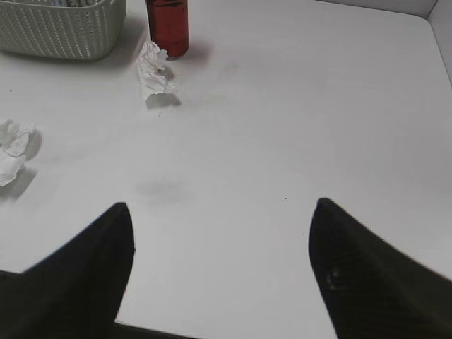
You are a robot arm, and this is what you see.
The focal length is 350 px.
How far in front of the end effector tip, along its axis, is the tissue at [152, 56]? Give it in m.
Looks like 0.380 m.
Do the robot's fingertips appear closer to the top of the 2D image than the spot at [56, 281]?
Yes.
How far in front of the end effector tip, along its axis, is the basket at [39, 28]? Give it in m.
Looks like 0.361 m.
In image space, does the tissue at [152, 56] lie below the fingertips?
No.
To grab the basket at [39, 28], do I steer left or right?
Left, as far as I can tell.
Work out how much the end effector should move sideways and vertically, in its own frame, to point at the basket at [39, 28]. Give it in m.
Go 0.219 m to the left and 0.039 m up.
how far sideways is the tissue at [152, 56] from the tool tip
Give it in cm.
8.8 cm to the left or so.
